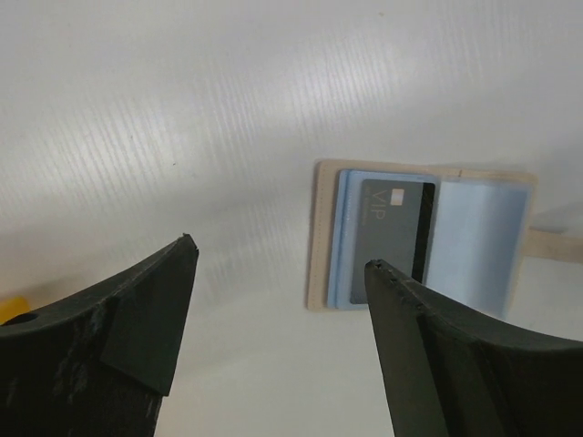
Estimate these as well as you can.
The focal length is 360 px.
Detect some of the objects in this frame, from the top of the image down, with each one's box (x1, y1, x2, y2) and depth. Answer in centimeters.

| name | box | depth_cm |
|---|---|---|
| gray VIP card | [350, 179, 435, 304] | 23.9 |
| yellow object | [0, 297, 30, 324] | 19.6 |

